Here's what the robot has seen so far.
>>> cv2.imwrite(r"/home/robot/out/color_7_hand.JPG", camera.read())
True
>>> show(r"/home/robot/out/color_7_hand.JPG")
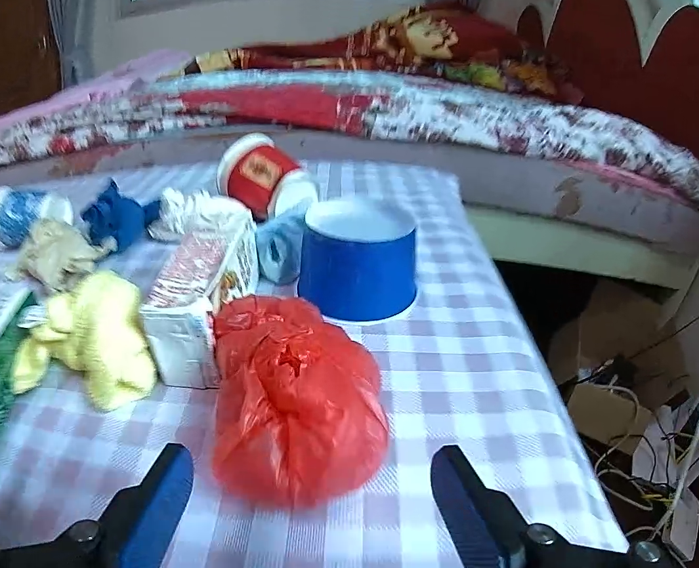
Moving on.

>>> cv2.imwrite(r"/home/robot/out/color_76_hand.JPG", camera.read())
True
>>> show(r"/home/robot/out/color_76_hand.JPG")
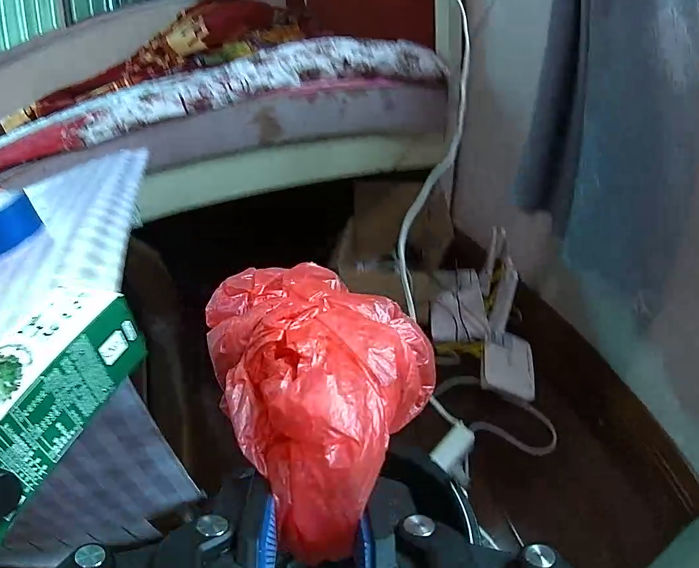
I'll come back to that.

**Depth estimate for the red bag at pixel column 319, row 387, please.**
0.088 m

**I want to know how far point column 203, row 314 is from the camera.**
0.902 m

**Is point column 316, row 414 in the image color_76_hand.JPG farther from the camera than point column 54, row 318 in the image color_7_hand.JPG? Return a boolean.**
false

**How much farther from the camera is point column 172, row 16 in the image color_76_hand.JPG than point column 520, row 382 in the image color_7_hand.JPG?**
1.417 m

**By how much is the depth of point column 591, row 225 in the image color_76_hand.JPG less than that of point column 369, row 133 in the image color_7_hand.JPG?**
0.110 m

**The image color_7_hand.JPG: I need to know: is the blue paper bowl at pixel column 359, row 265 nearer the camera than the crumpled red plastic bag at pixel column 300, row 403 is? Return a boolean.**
false

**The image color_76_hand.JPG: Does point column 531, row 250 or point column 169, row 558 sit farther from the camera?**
point column 531, row 250

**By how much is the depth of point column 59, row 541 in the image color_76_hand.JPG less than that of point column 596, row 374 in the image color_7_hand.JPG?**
0.480 m

